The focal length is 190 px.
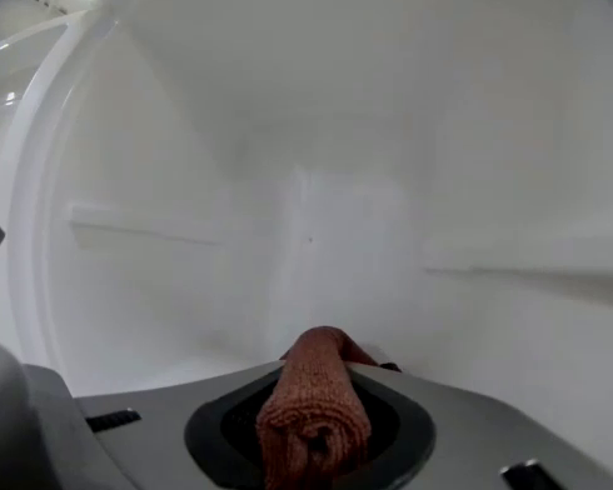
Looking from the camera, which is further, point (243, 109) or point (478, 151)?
point (243, 109)

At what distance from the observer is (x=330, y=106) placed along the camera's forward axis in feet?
0.549

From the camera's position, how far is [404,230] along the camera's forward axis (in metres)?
0.145

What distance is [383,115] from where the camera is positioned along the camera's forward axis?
0.513ft

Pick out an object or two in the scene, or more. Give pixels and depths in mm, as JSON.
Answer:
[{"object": "white back wall", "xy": [324, 229], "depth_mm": 167}, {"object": "rolled red-brown cloth", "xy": [317, 403], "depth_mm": 48}]

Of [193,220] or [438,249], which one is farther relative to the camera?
[193,220]

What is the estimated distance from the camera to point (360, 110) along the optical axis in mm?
162

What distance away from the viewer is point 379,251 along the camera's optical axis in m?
0.151

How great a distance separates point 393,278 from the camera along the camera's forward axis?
0.145 metres

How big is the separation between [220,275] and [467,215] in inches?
9.54

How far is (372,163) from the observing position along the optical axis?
158 millimetres

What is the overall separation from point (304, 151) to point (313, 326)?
168mm

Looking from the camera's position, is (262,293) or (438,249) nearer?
(438,249)

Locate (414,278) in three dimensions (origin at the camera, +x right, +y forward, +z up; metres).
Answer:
(0.088, 0.139, -0.026)

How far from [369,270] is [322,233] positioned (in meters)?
0.053

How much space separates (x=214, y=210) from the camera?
0.187 meters

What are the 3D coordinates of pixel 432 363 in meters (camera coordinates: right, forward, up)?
(0.108, 0.126, -0.101)

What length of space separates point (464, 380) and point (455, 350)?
0.114ft
